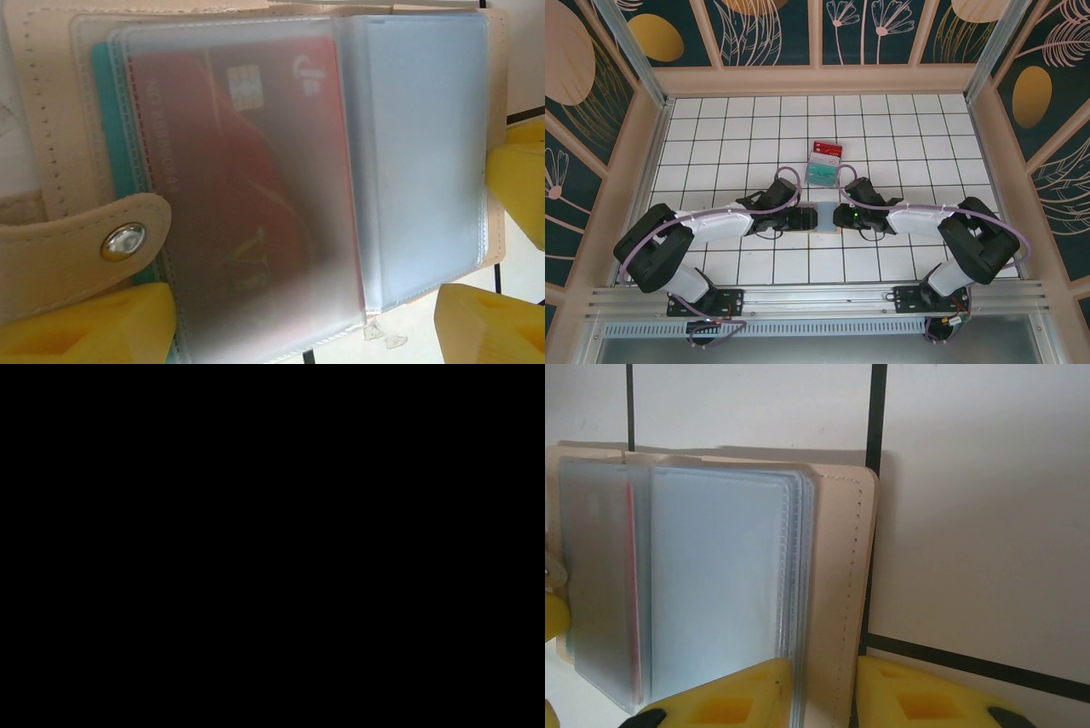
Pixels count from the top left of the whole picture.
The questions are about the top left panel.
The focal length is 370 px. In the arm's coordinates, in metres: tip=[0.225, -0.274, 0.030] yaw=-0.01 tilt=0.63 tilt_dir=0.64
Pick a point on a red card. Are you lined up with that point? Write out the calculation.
Red card: at (249, 182)
Where the gripper would land, going straight down: (283, 283)
Error right in the image ≈ -0.010 m
Error up in the image ≈ 0.029 m
Image right, in the arm's axes = (cos(yaw), sin(yaw)) = (cos(-0.01), sin(-0.01)) = (1.000, -0.010)
Image up, in the arm's axes = (-sin(yaw), cos(yaw)) = (0.010, 1.000)
Move = error right × image right + error up × image up = -0.010 × (1.000, -0.010) + 0.029 × (0.010, 1.000) = (-0.010, 0.029) m
New position = tip + move = (0.225, -0.274) + (-0.010, 0.029) = (0.215, -0.245) m
Length of the move = √((-0.010)² + 0.029²) = 0.031 m
Lined up (within 0.02 m)? 0.031 ≥ 0.02, so no
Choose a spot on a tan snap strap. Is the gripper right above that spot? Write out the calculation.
Tan snap strap: at (85, 243)
Where the gripper would land, going straight down: (283, 283)
Error right in the image ≈ -0.048 m
Error up in the image ≈ 0.020 m
Image right, in the arm's axes = (cos(yaw), sin(yaw)) = (cos(-0.01), sin(-0.01)) = (1.000, -0.010)
Image up, in the arm's axes = (-sin(yaw), cos(yaw)) = (0.010, 1.000)
Move = error right × image right + error up × image up = -0.048 × (1.000, -0.010) + 0.020 × (0.010, 1.000) = (-0.048, 0.020) m
New position = tip + move = (0.225, -0.274) + (-0.048, 0.020) = (0.177, -0.254) m
Length of the move = √((-0.048)² + 0.020²) = 0.052 m
Lined up (within 0.02 m)? 0.052 ≥ 0.02, so no
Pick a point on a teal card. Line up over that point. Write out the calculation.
Teal card: at (119, 144)
Where the gripper would land, going straight down: (283, 283)
Error right in the image ≈ -0.039 m
Error up in the image ≈ 0.040 m
Image right, in the arm's axes = (cos(yaw), sin(yaw)) = (cos(-0.01), sin(-0.01)) = (1.000, -0.010)
Image up, in the arm's axes = (-sin(yaw), cos(yaw)) = (0.010, 1.000)
Move = error right × image right + error up × image up = -0.039 × (1.000, -0.010) + 0.040 × (0.010, 1.000) = (-0.039, 0.040) m
New position = tip + move = (0.225, -0.274) + (-0.039, 0.040) = (0.186, -0.234) m
Length of the move = √((-0.039)² + 0.040²) = 0.056 m
Lined up to begin with (within 0.02 m)? 0.056 ≥ 0.02, so no
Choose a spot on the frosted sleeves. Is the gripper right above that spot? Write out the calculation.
Frosted sleeves: at (423, 154)
Where the gripper would land, going straight down: (283, 283)
Error right in the image ≈ 0.054 m
Error up in the image ≈ 0.035 m
Image right, in the arm's axes = (cos(yaw), sin(yaw)) = (cos(-0.01), sin(-0.01)) = (1.000, -0.010)
Image up, in the arm's axes = (-sin(yaw), cos(yaw)) = (0.010, 1.000)
Move = error right × image right + error up × image up = 0.054 × (1.000, -0.010) + 0.035 × (0.010, 1.000) = (0.054, 0.034) m
New position = tip + move = (0.225, -0.274) + (0.054, 0.034) = (0.279, -0.240) m
Length of the move = √(0.054² + 0.034²) = 0.064 m
Lined up (within 0.02 m)? 0.064 ≥ 0.02, so no
